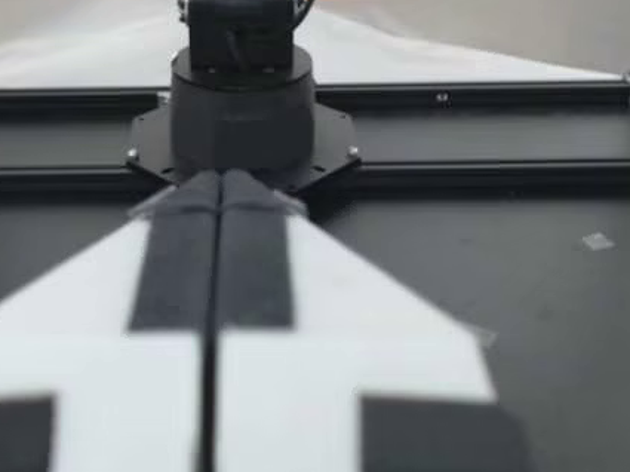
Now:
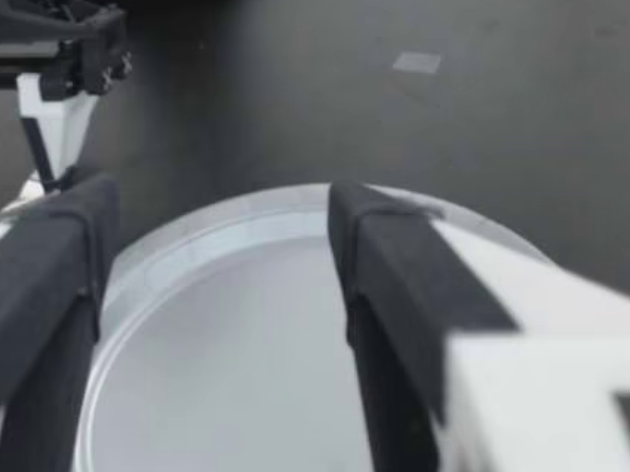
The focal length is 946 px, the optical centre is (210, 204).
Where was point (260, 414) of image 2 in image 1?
out of view
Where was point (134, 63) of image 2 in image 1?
hidden
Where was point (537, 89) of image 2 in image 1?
[584, 385]
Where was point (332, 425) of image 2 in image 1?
out of view
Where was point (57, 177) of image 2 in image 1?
hidden
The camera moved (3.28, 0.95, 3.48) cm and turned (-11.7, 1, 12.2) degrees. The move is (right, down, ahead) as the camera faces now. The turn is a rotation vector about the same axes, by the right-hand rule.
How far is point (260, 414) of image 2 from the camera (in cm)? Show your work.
In image 1: out of view, so can't triangulate
Depth ≈ 40.9 cm
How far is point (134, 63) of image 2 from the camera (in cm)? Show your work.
In image 1: hidden, so can't triangulate
Depth ≈ 65.2 cm
